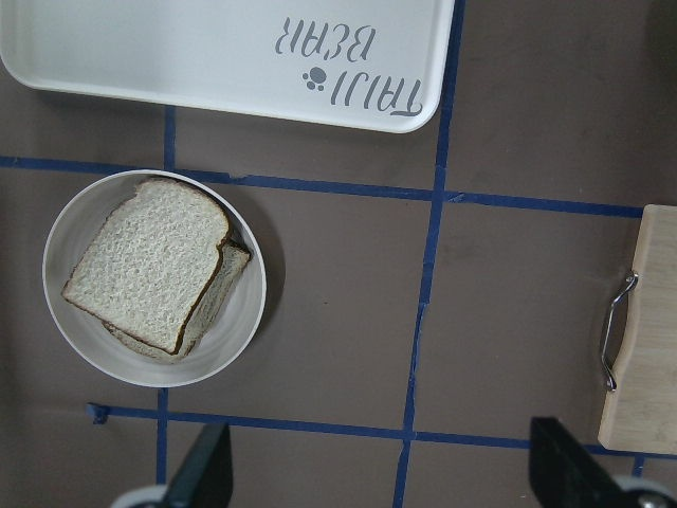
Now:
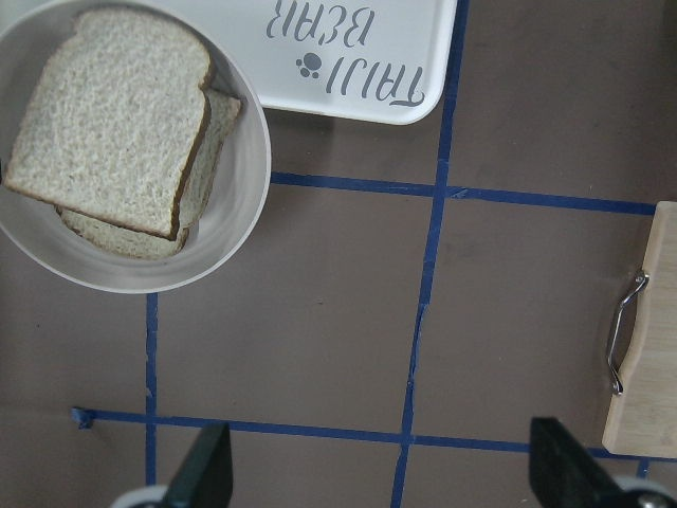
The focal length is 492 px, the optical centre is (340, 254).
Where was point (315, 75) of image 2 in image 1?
[321, 88]
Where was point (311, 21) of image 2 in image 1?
[317, 38]
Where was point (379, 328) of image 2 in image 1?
[381, 327]
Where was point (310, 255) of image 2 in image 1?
[315, 256]
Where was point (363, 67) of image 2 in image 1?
[365, 80]
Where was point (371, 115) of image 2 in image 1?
[373, 125]
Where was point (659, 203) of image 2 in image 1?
[646, 207]
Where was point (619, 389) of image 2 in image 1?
[613, 386]
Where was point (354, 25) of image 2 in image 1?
[357, 42]
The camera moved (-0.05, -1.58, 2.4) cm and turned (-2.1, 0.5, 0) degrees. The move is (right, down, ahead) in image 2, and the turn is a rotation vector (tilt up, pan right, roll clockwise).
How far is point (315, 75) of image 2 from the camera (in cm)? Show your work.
In image 1: (321, 88)
Lens distortion: small
With the camera's turn undone = (321, 88) rotated by (2.1, -0.5, 0) degrees = (316, 68)
Disparity in y = 68 - 75 = -7 px, too small to triangulate
Estimated depth ≈ 39.8 cm
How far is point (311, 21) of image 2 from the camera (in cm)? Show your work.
In image 1: (317, 38)
Lens distortion: small
With the camera's turn undone = (317, 38) rotated by (2.1, -0.5, 0) degrees = (312, 16)
Disparity in y = 16 - 21 = -5 px, too small to triangulate
Estimated depth ≈ 38.9 cm
